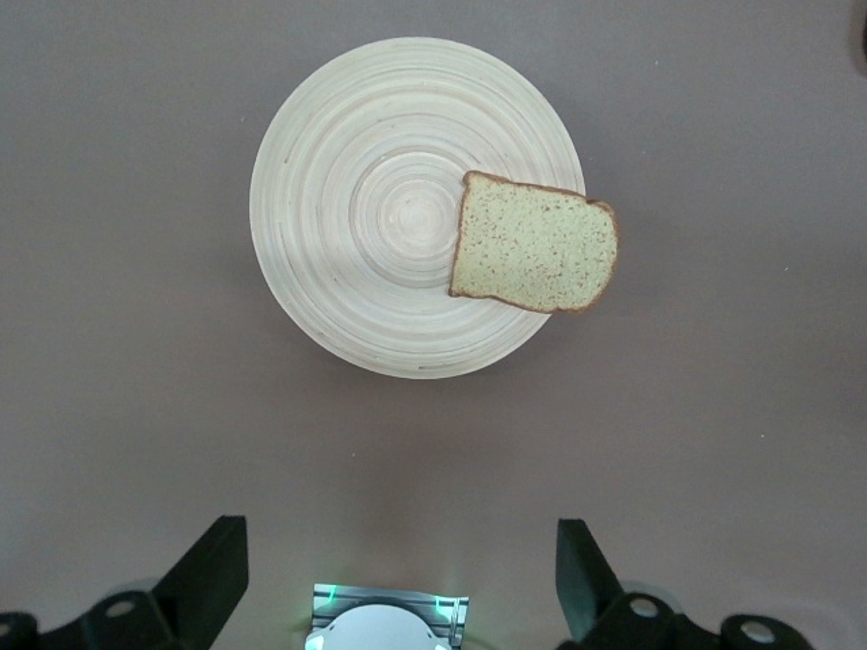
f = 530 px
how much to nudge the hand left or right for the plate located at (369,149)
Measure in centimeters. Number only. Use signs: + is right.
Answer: -5.2
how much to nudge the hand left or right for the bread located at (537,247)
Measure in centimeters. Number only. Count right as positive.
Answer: +9.8
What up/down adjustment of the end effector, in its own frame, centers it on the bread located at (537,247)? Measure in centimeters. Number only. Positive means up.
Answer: +11.0
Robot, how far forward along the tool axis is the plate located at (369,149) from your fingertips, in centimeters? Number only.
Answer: 32.9
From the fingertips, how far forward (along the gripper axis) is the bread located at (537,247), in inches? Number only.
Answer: 12.3
